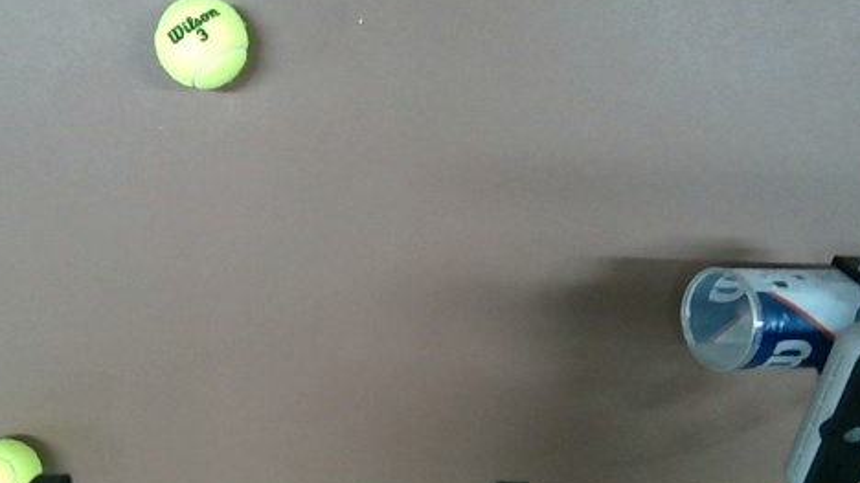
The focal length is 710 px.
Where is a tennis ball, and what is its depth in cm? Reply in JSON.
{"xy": [203, 43], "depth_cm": 51.4}
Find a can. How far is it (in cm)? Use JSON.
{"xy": [774, 318], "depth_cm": 46.1}
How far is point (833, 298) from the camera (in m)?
0.46
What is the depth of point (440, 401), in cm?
64.1
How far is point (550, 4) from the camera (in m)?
0.56
